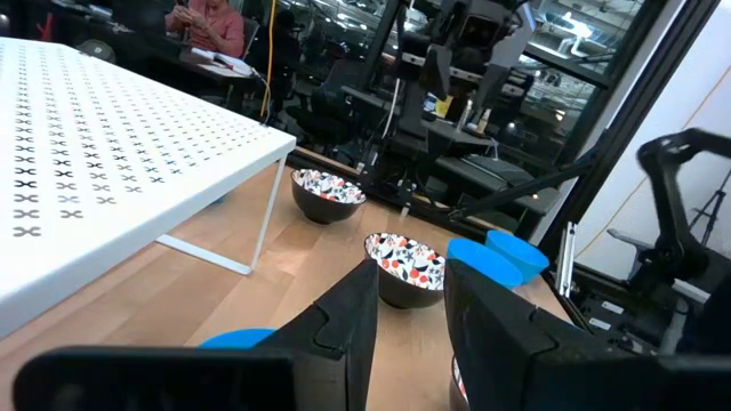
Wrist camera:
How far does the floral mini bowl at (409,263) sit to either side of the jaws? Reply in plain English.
I need to move sideways to line up with the floral mini bowl at (409,263), and the move is 0.043 m right.
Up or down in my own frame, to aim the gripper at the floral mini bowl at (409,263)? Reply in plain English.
In the gripper frame, the vertical direction toward the floral mini bowl at (409,263) is down.
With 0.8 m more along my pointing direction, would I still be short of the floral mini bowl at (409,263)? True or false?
False
